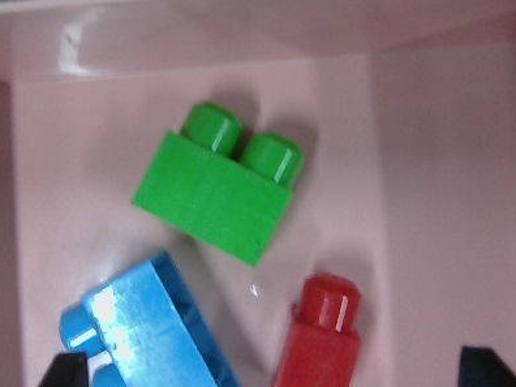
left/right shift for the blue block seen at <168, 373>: 4 centimeters left.
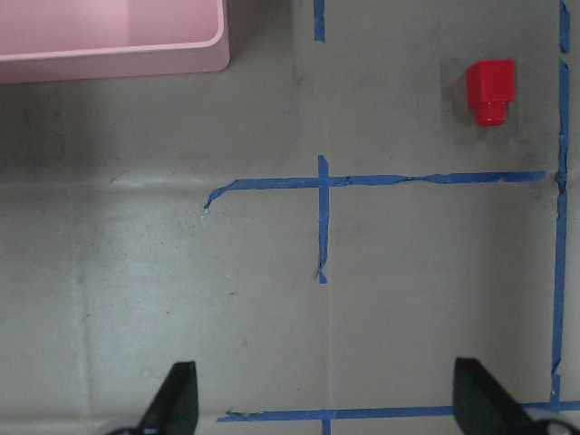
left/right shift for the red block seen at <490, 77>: 17 centimeters right.
